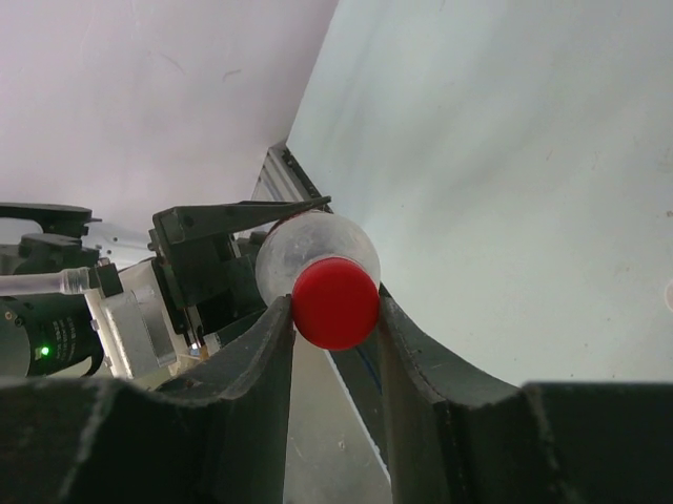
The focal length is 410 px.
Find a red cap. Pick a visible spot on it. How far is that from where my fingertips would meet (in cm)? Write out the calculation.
Where the fingertips would meet: pixel (337, 301), depth ≈ 14.9 cm
Red cap: pixel (334, 294), depth ≈ 14.4 cm
Forward = object depth − fingertip depth = 14.4 − 14.9 = -0.5 cm
Right of the fingertips ≈ -0.1 cm
Down from the fingertips ≈ -0.3 cm
Distance = √(forward² + right² + down²) = √((-0.5)² + (-0.1)² + (-0.3)²) = 0.6 cm
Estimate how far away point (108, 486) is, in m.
0.04
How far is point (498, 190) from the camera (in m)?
0.40
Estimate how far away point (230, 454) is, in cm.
6.3
